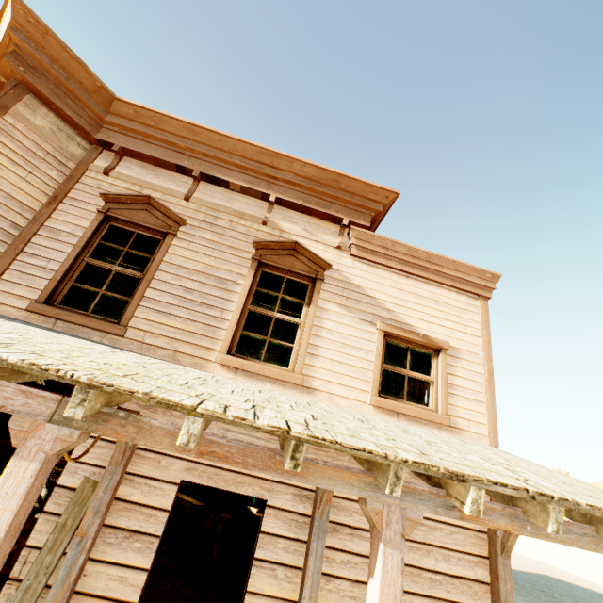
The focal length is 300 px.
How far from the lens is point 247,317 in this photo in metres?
4.91

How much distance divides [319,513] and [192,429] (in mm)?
2571

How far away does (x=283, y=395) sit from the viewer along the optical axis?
153 inches

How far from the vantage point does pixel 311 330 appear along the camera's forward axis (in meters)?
4.72

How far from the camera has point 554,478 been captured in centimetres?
298

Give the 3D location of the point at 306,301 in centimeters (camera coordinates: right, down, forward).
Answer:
(9, -1, 503)

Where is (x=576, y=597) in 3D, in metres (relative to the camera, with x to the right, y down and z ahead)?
(14.65, 15.80, 16.08)

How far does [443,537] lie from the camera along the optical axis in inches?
154

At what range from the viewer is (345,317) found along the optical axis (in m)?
4.96

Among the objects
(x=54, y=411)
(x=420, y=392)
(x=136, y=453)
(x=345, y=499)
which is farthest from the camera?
(x=420, y=392)

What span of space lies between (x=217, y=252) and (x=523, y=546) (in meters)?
50.4

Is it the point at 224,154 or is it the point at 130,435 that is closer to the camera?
the point at 130,435

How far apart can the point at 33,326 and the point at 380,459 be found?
4.17m

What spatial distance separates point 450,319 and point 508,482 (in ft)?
11.8

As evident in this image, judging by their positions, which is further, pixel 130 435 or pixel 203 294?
pixel 203 294

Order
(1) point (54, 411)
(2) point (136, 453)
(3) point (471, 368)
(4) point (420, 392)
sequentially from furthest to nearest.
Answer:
1. (4) point (420, 392)
2. (3) point (471, 368)
3. (2) point (136, 453)
4. (1) point (54, 411)

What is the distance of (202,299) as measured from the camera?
15.1 ft

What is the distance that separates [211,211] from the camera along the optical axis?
531 centimetres

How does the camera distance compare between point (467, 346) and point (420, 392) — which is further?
point (420, 392)

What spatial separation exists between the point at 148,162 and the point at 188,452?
5278 mm

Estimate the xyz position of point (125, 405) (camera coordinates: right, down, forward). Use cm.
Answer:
(-222, 132, 381)

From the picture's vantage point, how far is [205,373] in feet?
12.9

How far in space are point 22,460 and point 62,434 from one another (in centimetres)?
23
